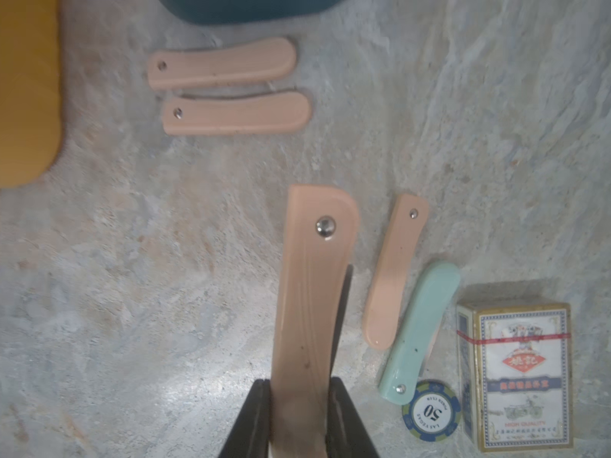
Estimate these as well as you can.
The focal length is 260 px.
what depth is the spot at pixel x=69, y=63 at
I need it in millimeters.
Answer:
around 186 millimeters
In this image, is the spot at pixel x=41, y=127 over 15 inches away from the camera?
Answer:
no
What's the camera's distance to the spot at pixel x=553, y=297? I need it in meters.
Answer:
around 0.183 meters
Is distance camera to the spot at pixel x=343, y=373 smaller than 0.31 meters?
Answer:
yes
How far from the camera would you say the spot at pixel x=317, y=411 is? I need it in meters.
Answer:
around 0.078 meters
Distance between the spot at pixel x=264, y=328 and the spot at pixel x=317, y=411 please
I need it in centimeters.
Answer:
around 11.1 centimeters
